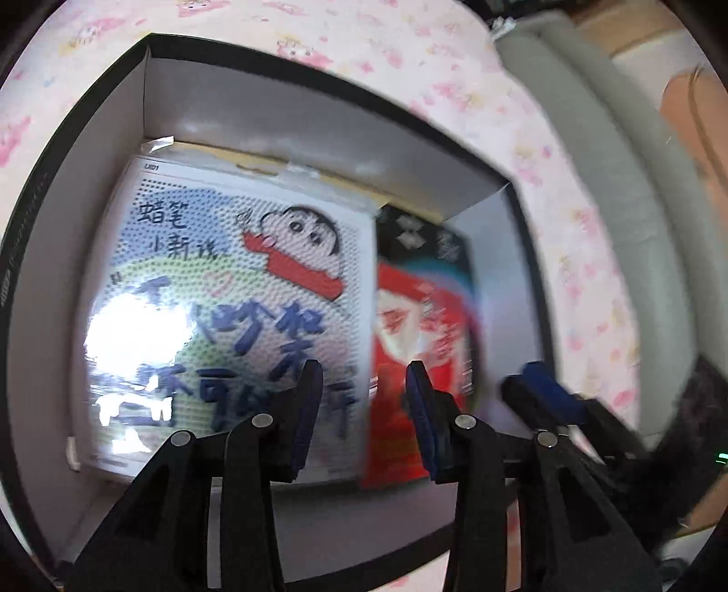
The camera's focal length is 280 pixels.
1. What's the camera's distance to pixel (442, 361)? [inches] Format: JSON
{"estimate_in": 7.4}
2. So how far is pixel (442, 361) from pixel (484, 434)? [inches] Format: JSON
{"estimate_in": 4.6}
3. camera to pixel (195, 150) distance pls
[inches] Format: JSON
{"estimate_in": 5.1}
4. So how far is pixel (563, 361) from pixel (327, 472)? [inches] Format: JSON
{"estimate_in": 12.1}
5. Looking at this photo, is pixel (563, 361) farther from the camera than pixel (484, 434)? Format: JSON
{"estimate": true}
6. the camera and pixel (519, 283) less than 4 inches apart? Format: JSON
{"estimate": false}
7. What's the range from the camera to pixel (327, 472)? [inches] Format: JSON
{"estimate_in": 5.1}
